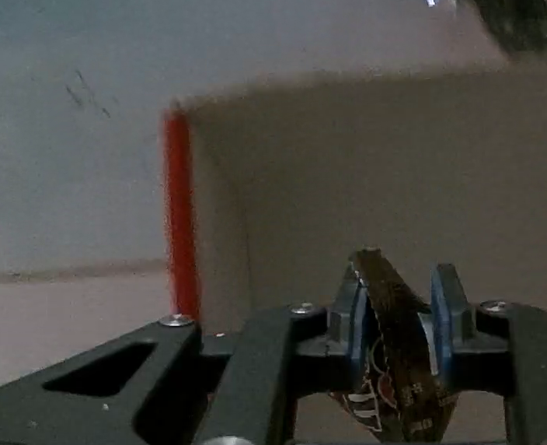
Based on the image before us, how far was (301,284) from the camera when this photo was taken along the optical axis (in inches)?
11.04

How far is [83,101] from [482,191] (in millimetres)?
221

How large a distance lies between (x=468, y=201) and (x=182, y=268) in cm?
15.6

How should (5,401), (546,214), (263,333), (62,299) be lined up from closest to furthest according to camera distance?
(5,401) < (263,333) < (546,214) < (62,299)

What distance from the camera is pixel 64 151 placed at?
311 mm

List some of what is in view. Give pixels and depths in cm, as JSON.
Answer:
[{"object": "box", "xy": [484, 152], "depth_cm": 25.8}, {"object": "brown packet", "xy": [395, 362], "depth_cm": 12.9}]

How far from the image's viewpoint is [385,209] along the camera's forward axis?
279mm

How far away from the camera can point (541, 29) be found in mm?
288

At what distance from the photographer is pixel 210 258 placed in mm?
205

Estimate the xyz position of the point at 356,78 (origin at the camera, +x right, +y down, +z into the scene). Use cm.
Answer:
(2.6, -4.6, 18.1)

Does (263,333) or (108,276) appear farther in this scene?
(108,276)

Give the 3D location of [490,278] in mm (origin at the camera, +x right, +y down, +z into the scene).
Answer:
(104, 29, 269)

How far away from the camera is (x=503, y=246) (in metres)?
0.270

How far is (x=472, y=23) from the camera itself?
29.3 centimetres

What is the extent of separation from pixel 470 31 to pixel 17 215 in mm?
273

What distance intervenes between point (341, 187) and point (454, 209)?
0.186ft

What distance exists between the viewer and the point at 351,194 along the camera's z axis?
0.283 meters
